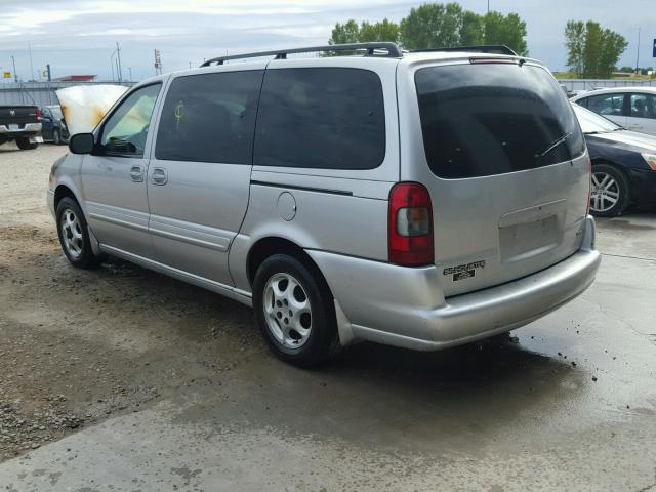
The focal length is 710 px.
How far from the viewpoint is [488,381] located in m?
4.13

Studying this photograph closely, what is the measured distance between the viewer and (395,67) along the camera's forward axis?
12.1 feet

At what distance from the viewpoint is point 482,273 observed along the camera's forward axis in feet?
12.3

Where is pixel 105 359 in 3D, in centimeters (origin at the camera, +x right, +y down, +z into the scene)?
(-143, 72, 453)

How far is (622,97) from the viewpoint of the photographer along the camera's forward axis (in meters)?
11.8

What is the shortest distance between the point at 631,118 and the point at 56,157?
47.1ft

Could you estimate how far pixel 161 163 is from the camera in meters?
5.11

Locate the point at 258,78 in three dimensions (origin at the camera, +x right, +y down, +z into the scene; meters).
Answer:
(-0.44, -1.06, 4.48)

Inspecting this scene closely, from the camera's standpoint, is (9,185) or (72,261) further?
(9,185)

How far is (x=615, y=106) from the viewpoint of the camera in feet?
39.0

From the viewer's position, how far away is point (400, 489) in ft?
9.95

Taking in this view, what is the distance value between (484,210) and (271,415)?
1557 mm

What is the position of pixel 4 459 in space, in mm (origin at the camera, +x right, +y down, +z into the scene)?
(-1518, 1003, 3324)

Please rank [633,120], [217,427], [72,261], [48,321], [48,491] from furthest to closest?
[633,120]
[72,261]
[48,321]
[217,427]
[48,491]

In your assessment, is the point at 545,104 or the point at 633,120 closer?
the point at 545,104

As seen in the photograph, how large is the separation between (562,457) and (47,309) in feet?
13.3

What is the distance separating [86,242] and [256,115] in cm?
282

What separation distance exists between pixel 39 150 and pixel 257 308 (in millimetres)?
19971

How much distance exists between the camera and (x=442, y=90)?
3.71m

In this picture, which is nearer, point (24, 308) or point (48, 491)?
point (48, 491)

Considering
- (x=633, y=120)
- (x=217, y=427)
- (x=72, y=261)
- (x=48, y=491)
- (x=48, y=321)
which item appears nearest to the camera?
(x=48, y=491)

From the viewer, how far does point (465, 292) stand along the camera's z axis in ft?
12.2

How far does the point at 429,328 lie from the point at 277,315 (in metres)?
1.17
